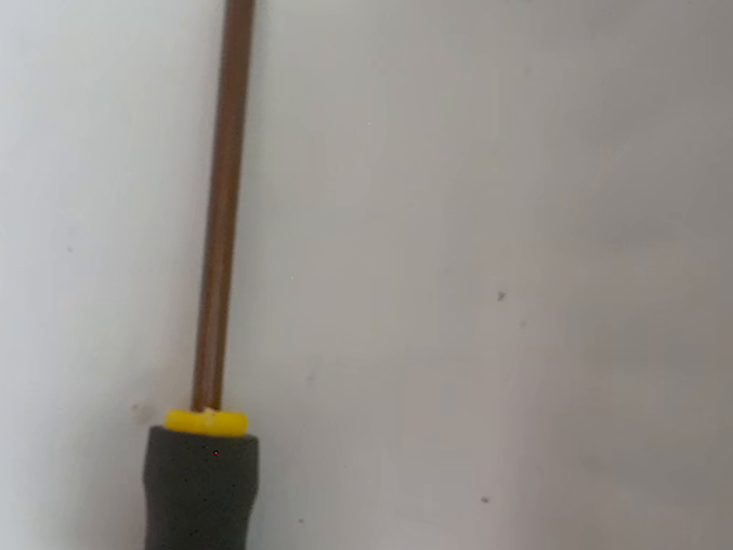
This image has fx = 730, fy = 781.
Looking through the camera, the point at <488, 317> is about 0.134 m away.
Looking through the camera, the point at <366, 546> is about 0.129 m away.
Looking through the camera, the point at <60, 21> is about 0.125 m away.
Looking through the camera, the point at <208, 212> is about 0.127 m away.
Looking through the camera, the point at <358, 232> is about 0.131 m away.
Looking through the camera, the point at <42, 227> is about 0.122 m away.
